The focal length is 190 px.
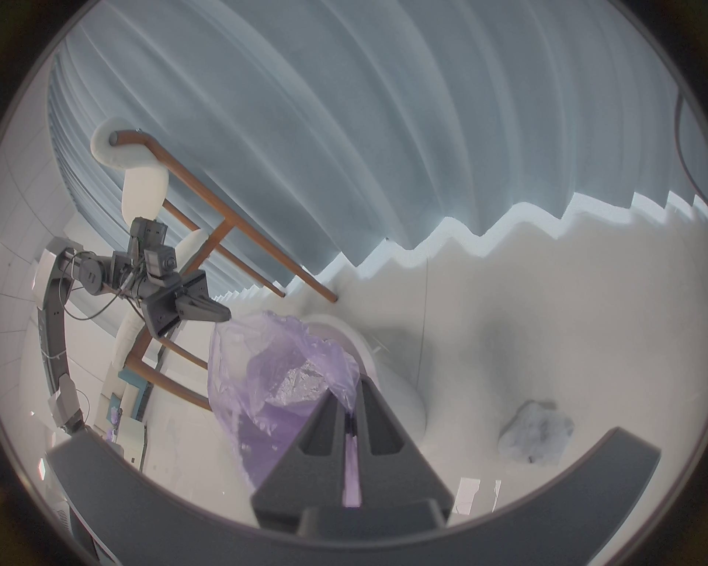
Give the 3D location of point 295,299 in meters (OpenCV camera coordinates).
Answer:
(-0.225, 0.062, 0.723)

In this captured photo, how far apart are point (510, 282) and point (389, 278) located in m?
0.30

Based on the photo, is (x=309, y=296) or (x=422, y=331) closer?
(x=422, y=331)

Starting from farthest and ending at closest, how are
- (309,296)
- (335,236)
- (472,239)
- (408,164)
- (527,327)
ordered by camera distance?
(309,296) > (335,236) > (472,239) > (408,164) > (527,327)

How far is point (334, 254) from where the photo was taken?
2.286ft

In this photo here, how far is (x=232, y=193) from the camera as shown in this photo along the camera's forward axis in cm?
48.5

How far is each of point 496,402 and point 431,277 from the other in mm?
306

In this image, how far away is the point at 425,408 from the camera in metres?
0.30

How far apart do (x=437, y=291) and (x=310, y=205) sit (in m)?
0.39

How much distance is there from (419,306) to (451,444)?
28.8cm

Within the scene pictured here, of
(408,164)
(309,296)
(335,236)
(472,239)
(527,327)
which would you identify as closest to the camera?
(527,327)

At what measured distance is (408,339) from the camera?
0.40 meters

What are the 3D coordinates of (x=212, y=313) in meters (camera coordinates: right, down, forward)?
(-0.177, 0.038, 0.203)

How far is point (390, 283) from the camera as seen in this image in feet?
1.68

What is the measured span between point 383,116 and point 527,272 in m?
0.44

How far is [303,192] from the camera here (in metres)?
0.46

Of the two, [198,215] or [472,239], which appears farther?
[198,215]

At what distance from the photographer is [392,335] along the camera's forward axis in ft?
1.38

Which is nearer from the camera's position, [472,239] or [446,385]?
[446,385]

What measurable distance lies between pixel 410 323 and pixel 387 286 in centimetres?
13.1

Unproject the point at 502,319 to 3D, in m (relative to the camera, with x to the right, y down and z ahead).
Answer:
(0.288, 0.070, 0.310)

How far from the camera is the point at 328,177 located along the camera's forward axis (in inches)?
17.63

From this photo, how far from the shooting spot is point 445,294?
1.346 feet
